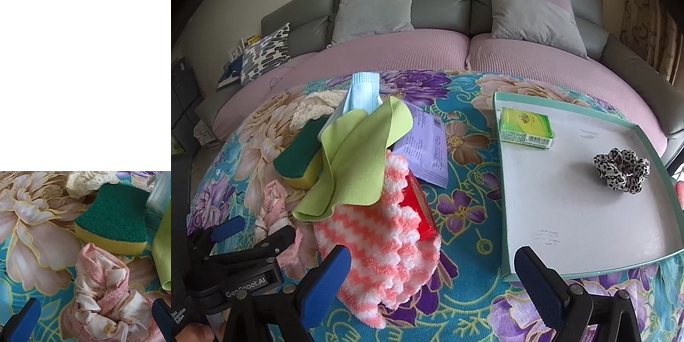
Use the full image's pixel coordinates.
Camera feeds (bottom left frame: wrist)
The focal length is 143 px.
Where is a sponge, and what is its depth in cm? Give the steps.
Location: (114, 223)
Edges: (81, 213), (145, 222)
Apparent size = √((145 − 81)² + (222 − 213)²) = 65 px
True size ≈ 6.6 cm
Distance from the camera = focal length × true size ÷ apparent size = 143 × 6.6 ÷ 65 = 14.5 cm
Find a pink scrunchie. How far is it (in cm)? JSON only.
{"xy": [107, 309], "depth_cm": 10.7}
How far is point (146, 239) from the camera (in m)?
0.128
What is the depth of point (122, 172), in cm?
25.5
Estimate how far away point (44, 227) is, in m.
0.180
